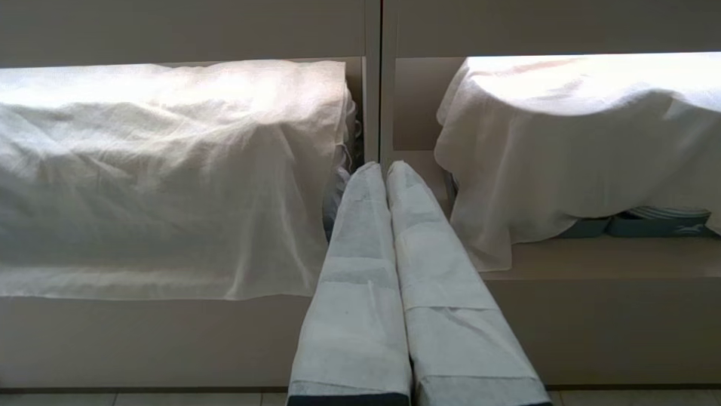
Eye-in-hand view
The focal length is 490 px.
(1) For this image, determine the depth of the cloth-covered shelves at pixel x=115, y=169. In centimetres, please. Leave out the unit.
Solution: 78.2
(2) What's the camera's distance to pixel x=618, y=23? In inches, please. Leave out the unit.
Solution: 20.3
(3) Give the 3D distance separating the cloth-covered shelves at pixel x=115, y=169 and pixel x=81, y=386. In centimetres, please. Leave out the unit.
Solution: 59.7
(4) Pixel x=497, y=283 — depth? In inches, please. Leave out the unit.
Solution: 32.7
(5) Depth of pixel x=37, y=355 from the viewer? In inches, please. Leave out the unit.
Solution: 38.6
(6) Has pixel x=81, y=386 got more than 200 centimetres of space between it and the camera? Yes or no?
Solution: No
